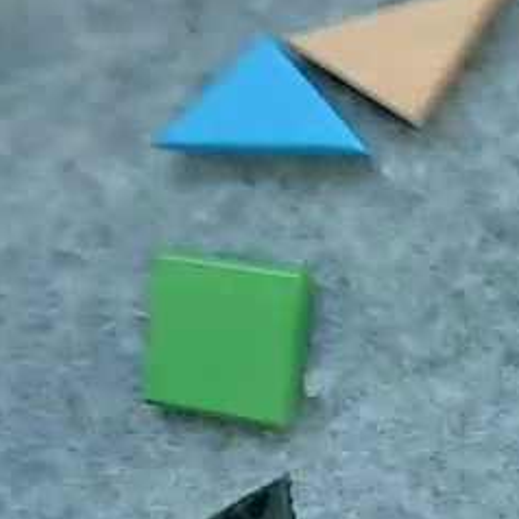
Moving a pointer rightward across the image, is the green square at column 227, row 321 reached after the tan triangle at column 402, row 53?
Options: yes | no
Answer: no
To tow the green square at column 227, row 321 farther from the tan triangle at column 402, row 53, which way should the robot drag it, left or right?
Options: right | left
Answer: left
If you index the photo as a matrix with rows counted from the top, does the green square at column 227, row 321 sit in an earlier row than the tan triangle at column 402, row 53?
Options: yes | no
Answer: no
